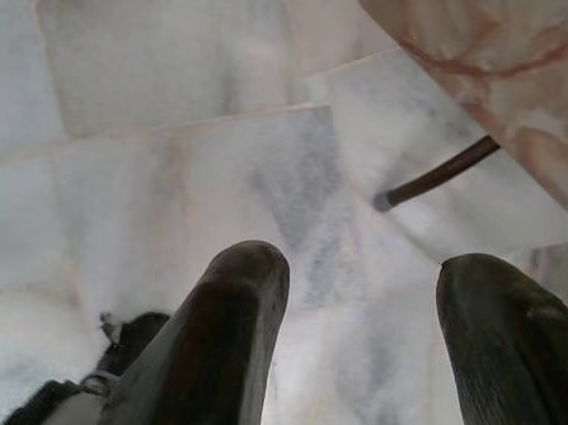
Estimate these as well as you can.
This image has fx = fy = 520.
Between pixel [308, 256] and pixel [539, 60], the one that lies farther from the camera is pixel [308, 256].
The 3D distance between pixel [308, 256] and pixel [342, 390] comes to nineteen centimetres.
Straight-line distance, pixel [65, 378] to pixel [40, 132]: thirty centimetres.
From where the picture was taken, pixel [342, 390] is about sixty-nine centimetres away.
